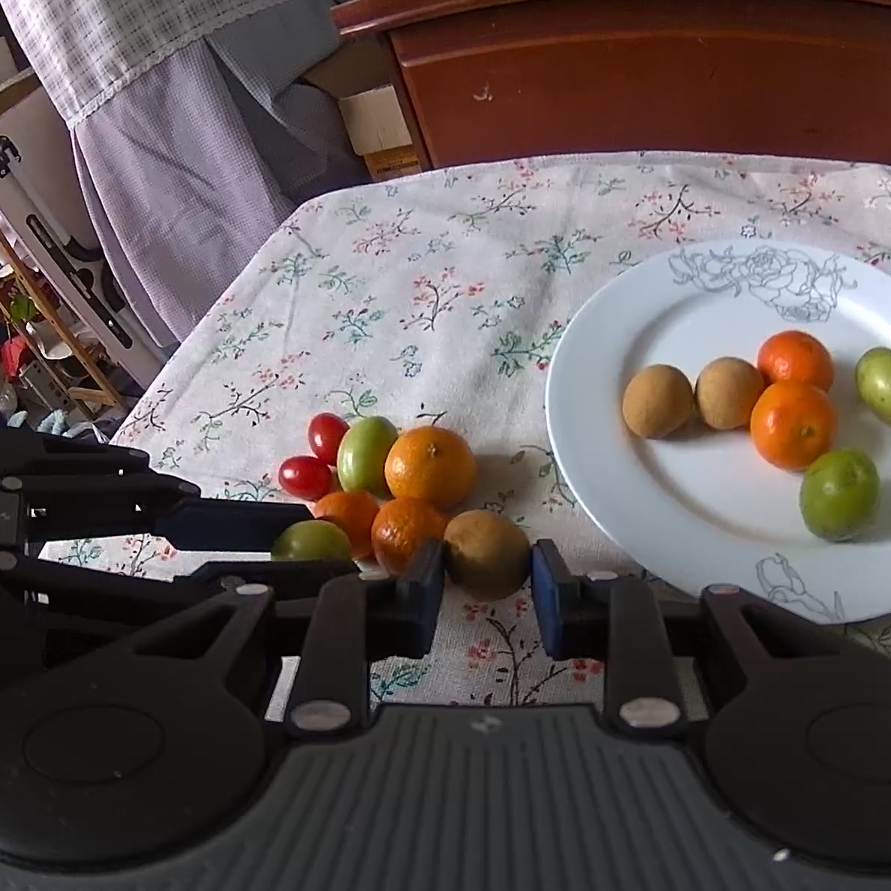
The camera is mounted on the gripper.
Given the floral cloth and the brown fruit at x=660, y=401, return the one farther from the camera.
Answer:
the floral cloth
Give me the range from the camera to the orange fruit at x=793, y=421. (Unit: cm) Roughly is fine.
Answer:
17 cm
gripper aperture needed for the brown fruit at x=660, y=401 (cm)? Roughly is fine.
Answer:
3 cm
